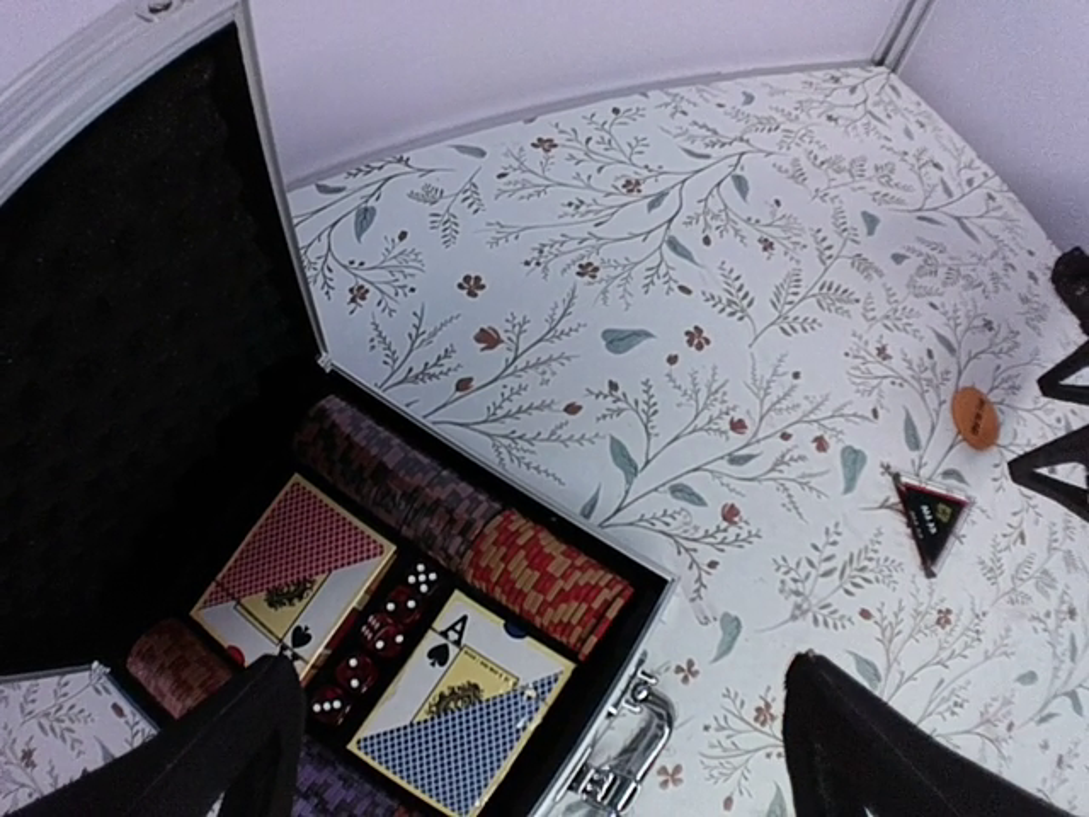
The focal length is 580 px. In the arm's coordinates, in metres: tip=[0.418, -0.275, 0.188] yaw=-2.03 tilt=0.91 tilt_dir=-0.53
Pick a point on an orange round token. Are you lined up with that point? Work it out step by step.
Orange round token: pixel (974, 409)
Where the gripper would land if lowered vertically: (512, 679)
Offset right in the image ≈ 0.330 m
Offset up in the image ≈ 0.149 m
Image right, in the arm's axes = (cos(yaw), sin(yaw)) = (cos(-2.03), sin(-2.03)) = (-0.443, -0.896)
Image up, in the arm's axes = (-sin(yaw), cos(yaw)) = (0.896, -0.443)
Move = offset right · image right + offset up · image up = 0.330 · (-0.443, -0.896) + 0.149 · (0.896, -0.443) = (-0.013, -0.362) m
Goal = tip + move = (0.418, -0.275) + (-0.013, -0.362) = (0.405, -0.637) m
Length of the move = √((-0.013)² + (-0.362)²) = 0.362 m
Lined up (within 0.02 m)? 0.362 ≥ 0.02, so no
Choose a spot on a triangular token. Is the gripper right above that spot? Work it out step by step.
Triangular token: pixel (931, 509)
Where the gripper would land if lowered vertically: (512, 679)
Offset right in the image ≈ 0.259 m
Offset up in the image ≈ 0.077 m
Image right, in the arm's axes = (cos(yaw), sin(yaw)) = (cos(-2.03), sin(-2.03)) = (-0.443, -0.896)
Image up, in the arm's axes = (-sin(yaw), cos(yaw)) = (0.896, -0.443)
Move = offset right · image right + offset up · image up = 0.259 · (-0.443, -0.896) + 0.077 · (0.896, -0.443) = (-0.046, -0.266) m
Goal = tip + move = (0.418, -0.275) + (-0.046, -0.266) = (0.372, -0.541) m
Length of the move = √((-0.046)² + (-0.266)²) = 0.270 m
Lined up (within 0.02 m)? 0.270 ≥ 0.02, so no
